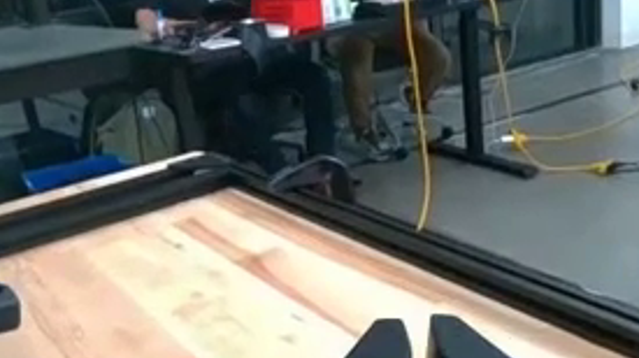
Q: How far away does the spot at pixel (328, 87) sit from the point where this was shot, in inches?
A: 113.6
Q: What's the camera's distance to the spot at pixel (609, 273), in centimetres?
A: 232.8
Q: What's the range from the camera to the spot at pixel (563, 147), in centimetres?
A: 349.4
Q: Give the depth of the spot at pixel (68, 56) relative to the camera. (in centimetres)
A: 111.3
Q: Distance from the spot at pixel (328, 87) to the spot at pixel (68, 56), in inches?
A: 71.8
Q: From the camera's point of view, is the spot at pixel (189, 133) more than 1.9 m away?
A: Yes.
